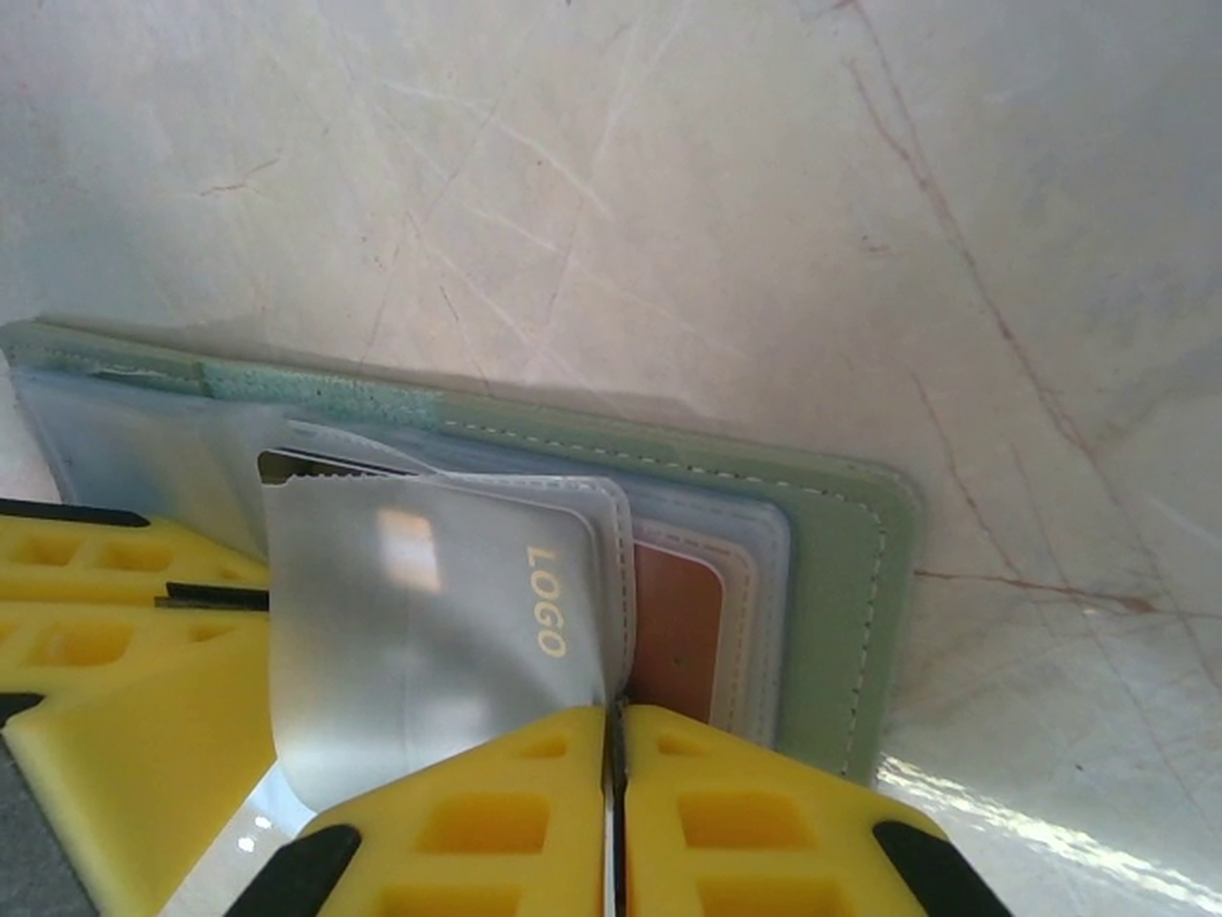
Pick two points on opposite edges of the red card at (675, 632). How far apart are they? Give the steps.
Real span ≈ 1.0 cm
Edge pixels: (637, 631), (719, 635)
Apparent span = √((719 − 637)² + (635 − 631)²) = 82 px
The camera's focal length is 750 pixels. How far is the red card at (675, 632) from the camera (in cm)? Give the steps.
Distance = focal length × real span ÷ apparent span = 750 × 1.0 ÷ 82 = 9.1 cm
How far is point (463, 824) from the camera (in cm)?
7.0
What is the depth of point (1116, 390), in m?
0.06
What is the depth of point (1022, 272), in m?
0.06
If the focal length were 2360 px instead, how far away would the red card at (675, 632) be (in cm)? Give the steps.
Distance = focal length × real span ÷ apparent span = 2360 × 1.0 ÷ 82 = 28.8 cm
